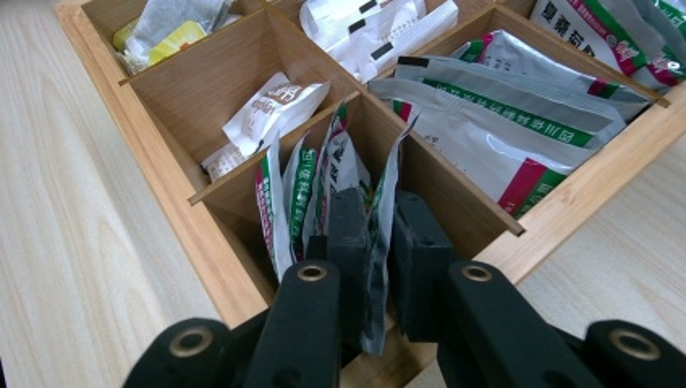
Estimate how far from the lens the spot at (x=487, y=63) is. around 140 mm
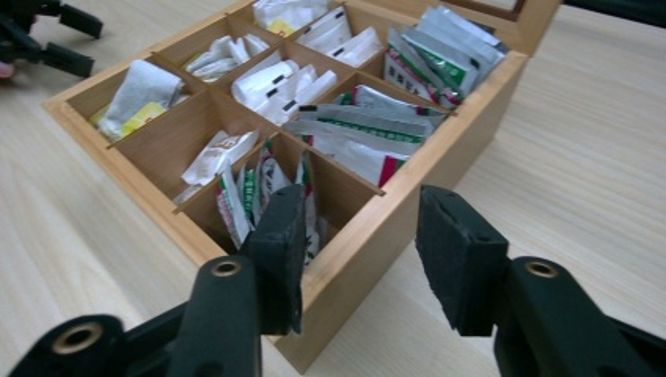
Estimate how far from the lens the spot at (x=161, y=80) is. around 231 mm
